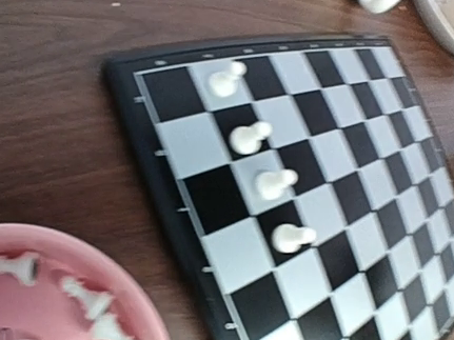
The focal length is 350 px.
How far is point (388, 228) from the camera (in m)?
0.236
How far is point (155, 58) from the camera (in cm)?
18.9
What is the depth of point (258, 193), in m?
0.196
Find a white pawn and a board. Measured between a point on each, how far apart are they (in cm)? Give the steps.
White pawn: at (290, 236), depth ~ 19.1 cm
Board: at (341, 317), depth ~ 20.3 cm
Offset across the image ~ 6.5 cm
Depth offset = 20.3 - 19.1 = 1.2 cm
Straight-line distance = sqrt(offset across the image**2 + depth offset**2) = sqrt(6.5**2 + 1.2**2) = 6.6 cm
